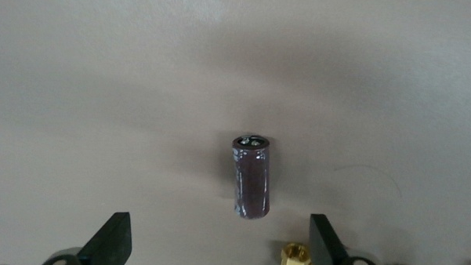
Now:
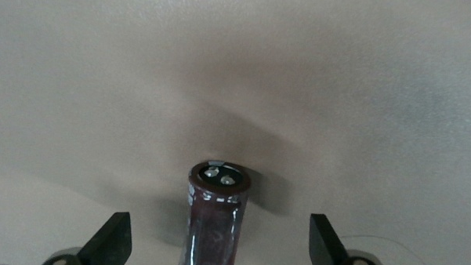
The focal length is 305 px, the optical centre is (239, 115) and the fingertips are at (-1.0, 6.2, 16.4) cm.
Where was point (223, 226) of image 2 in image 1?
[258, 170]
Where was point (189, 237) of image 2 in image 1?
[238, 181]
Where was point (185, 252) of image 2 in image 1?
[238, 193]
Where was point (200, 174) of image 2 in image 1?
[238, 142]
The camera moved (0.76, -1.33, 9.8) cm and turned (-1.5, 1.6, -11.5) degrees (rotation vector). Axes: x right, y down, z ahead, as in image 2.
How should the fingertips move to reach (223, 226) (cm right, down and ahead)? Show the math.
In image 1: (258, 170)
Lens distortion: small
Without the rotation = (258, 170) rotated by (1.5, -1.6, 11.5) degrees = (239, 164)
Shift in y = 164 - 226 = -62 px
Pixels from centre = 164 - 115 = 49 px
Depth = (focal length * move down - pixels from centre * move ahead) / shift = (305 * (-1.33) - 49 * 9.8) / (-62) = (-405.65 - 480.2) / (-62) = -885.85 / (-62) = 14.3 cm
Right of the camera = (x - centre x) * depth / focal length = (223 - 239) * 14.3 / 305 = -0.8 cm
Down from the camera = (y - centre y) * depth / focal length = (226 - 115) * 14.3 / 305 = 5.2 cm
Offset = (right, down, depth) - fingertips = (-0.8, 5.2, 14.3) - (-1.0, 6.2, 16.4) = (0.2, -1.0, -2.1) cm
Is that point where the fingertips would close? maybe
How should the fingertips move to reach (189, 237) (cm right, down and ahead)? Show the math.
In image 1: (238, 181)
Lens distortion: small
Without the rotation = (238, 181) rotated by (1.5, -1.6, 11.5) degrees = (217, 170)
Shift in y = 170 - 237 = -67 px
Pixels from centre = 170 - 115 = 55 px
Depth = (focal length * move down - pixels from centre * move ahead) / shift = (305 * (-1.33) - 55 * 9.8) / (-67) = (-405.65 - 539) / (-67) = -944.65 / (-67) = 14.1 cm
Right of the camera = (x - centre x) * depth / focal length = (189 - 239) * 14.1 / 305 = -2.3 cm
Down from the camera = (y - centre y) * depth / focal length = (237 - 115) * 14.1 / 305 = 5.6 cm
Offset = (right, down, depth) - fingertips = (-2.3, 5.6, 14.1) - (-1.0, 6.2, 16.4) = (-1.3, -0.6, -2.3) cm
Is that point where the fingertips would close? yes
